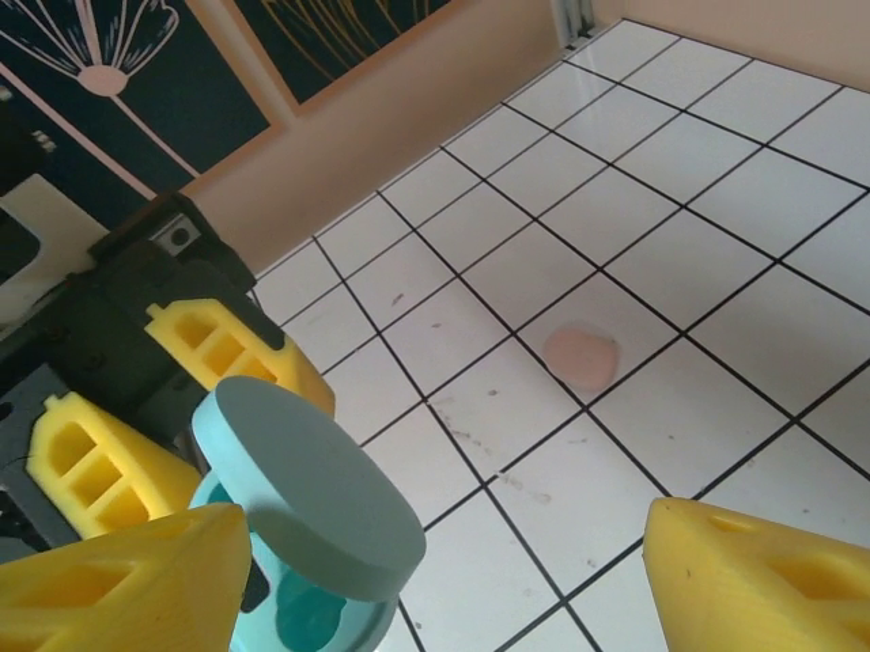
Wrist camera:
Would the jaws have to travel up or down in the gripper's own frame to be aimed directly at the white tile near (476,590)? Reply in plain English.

You'd move down.

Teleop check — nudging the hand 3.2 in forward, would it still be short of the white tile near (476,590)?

yep

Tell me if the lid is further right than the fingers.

nope

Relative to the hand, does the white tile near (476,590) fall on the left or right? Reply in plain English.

Should be right.

